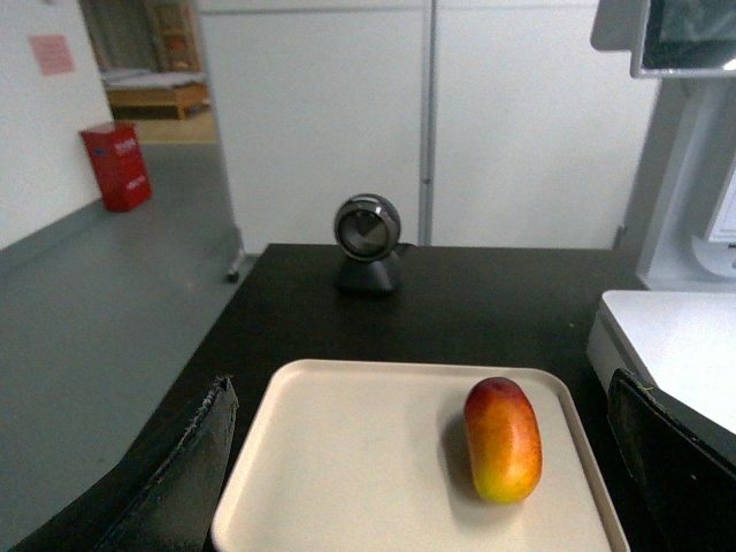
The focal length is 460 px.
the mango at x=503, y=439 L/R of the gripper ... right
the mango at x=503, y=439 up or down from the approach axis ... down
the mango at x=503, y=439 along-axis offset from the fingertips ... 17cm
